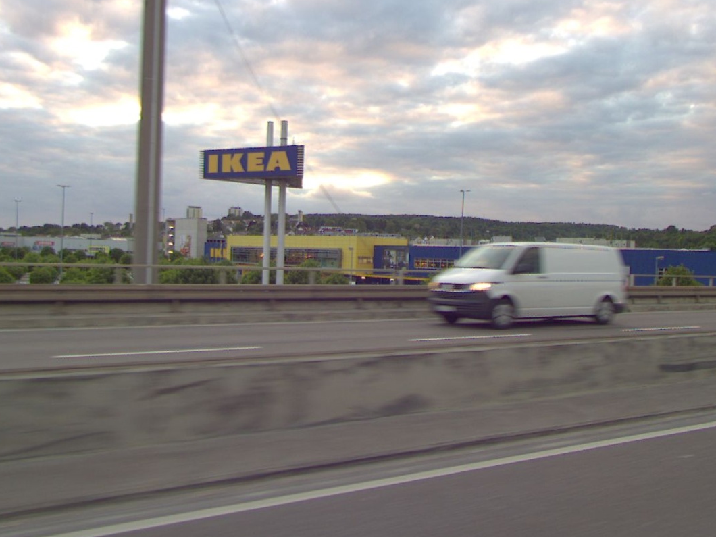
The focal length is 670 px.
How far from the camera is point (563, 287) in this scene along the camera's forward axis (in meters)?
15.5

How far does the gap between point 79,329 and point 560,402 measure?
8867mm

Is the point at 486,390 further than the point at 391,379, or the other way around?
the point at 486,390

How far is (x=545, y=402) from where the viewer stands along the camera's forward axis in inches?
272

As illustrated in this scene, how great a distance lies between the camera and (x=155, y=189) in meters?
19.2

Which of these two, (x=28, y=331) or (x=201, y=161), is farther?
(x=201, y=161)

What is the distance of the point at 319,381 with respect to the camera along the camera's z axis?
5.74 m

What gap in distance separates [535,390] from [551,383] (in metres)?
0.29

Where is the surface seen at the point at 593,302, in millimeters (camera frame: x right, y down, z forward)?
(5613, 793, 16095)

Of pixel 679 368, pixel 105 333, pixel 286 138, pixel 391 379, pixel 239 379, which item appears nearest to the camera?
pixel 239 379

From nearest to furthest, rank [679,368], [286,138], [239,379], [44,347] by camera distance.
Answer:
[239,379], [679,368], [44,347], [286,138]

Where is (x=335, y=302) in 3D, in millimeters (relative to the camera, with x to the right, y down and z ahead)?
(-580, 824, 16732)

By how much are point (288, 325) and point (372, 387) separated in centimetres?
804

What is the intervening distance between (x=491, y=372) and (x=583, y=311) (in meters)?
9.94

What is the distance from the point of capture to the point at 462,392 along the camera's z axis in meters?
6.58

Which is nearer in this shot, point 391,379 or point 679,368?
point 391,379

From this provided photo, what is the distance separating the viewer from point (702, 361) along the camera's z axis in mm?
8761

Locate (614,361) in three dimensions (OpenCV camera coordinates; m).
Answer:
(2.98, 1.04, 7.85)

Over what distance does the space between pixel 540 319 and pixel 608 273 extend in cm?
267

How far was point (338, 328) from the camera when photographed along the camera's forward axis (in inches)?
533

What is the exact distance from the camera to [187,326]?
1328 centimetres

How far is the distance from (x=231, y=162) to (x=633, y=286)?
60.5 metres

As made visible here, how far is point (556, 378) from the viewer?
24.0 ft
